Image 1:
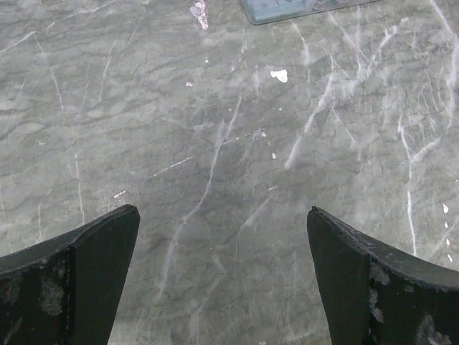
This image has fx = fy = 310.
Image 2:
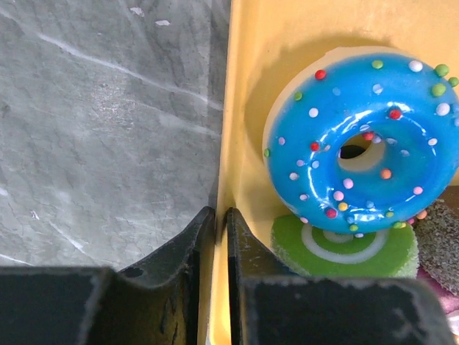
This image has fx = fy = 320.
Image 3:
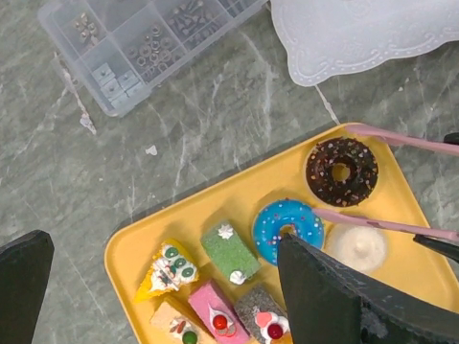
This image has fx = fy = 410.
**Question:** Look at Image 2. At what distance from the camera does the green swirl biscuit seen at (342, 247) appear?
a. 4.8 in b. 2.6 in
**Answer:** a

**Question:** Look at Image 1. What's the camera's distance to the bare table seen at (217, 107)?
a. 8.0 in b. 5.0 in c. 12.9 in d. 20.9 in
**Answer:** a

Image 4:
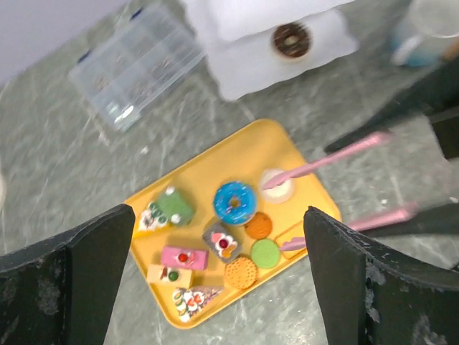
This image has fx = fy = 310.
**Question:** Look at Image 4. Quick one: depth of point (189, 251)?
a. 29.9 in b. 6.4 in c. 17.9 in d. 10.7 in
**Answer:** c

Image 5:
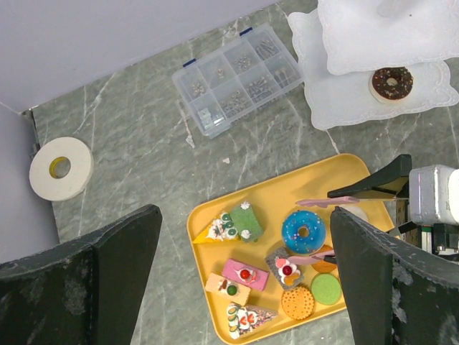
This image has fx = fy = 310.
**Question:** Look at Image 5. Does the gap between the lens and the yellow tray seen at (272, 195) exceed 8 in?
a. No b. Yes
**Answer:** b

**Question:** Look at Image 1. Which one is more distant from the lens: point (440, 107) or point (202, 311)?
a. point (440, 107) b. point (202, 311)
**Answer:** a

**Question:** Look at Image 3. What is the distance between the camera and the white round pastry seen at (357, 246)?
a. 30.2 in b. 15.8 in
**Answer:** b

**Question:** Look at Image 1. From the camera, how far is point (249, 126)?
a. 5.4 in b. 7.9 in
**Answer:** b

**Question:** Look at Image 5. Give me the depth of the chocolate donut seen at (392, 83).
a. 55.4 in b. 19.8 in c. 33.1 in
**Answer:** b

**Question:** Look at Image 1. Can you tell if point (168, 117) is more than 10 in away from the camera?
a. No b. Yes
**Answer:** a

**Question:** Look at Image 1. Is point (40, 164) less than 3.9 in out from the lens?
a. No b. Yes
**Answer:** a

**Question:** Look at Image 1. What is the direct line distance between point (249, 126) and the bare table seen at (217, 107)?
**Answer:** 0.9 in.

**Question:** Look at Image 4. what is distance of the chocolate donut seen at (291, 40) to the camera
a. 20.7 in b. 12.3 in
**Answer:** a

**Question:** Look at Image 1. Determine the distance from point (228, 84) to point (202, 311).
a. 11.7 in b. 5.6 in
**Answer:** b

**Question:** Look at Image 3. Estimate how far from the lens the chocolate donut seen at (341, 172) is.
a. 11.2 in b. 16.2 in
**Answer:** b

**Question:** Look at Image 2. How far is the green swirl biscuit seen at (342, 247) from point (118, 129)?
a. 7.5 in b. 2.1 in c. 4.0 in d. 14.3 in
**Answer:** c

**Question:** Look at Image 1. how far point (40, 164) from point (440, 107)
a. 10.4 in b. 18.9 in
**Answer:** a

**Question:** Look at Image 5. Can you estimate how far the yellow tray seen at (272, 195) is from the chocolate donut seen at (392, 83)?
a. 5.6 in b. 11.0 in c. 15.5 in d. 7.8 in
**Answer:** b

